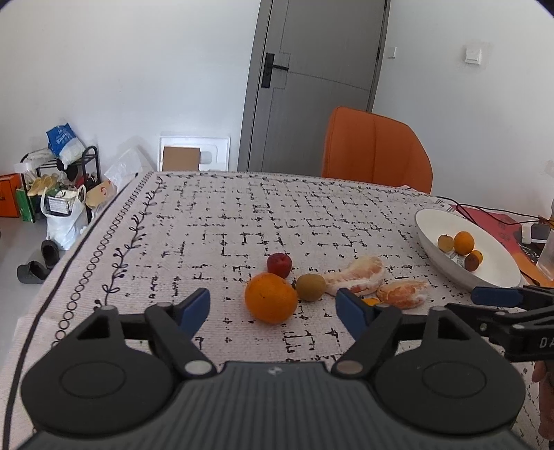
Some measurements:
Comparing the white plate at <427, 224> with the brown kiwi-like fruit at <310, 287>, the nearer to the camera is the brown kiwi-like fruit.
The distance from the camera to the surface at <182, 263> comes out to 24.1 centimetres.
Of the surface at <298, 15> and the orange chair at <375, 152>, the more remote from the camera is the surface at <298, 15>.
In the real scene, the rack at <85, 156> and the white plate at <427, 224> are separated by 184.2 centimetres, point to point.
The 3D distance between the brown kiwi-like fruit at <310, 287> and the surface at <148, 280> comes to 14.7 centimetres.
